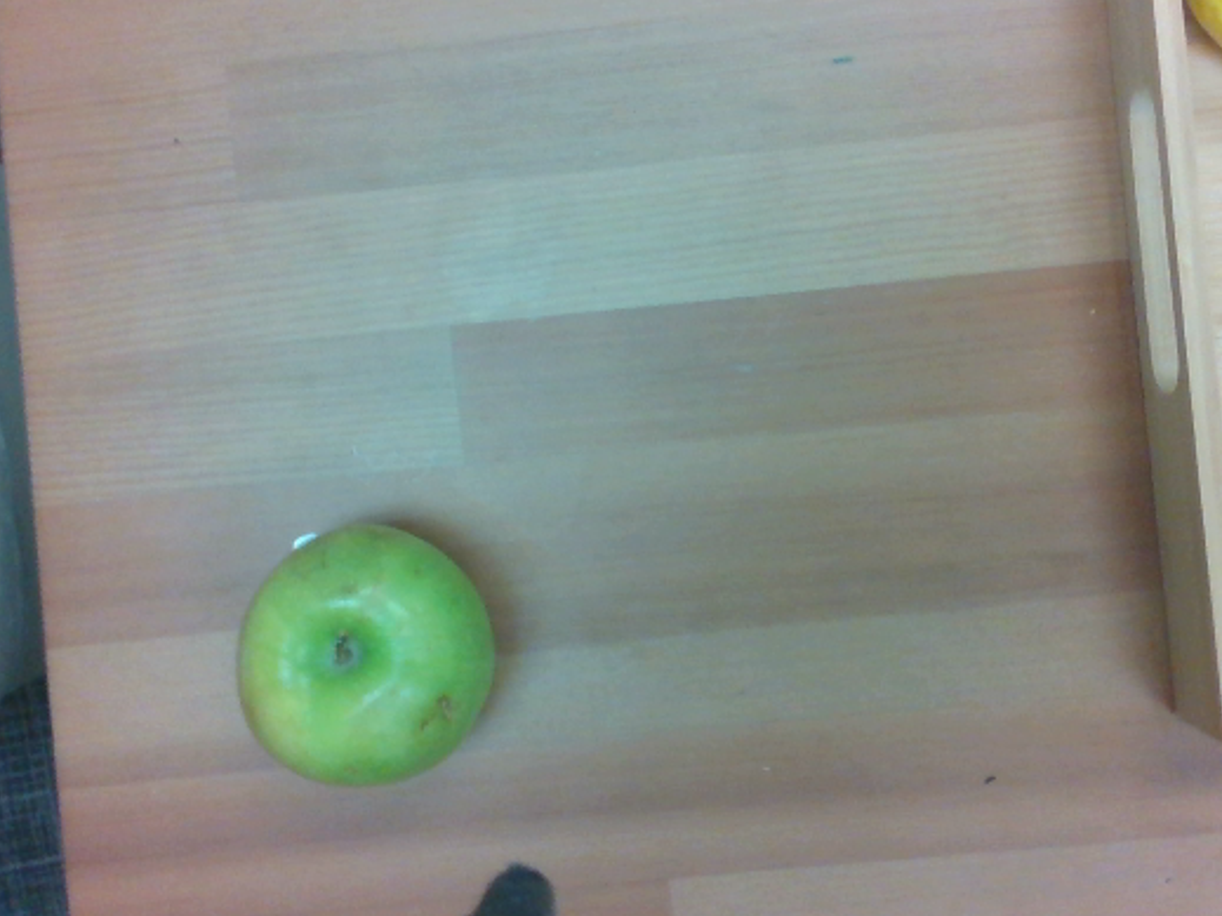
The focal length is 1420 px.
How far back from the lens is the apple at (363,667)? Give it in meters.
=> Roughly 0.381 m
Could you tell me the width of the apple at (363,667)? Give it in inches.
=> Roughly 2.7 in
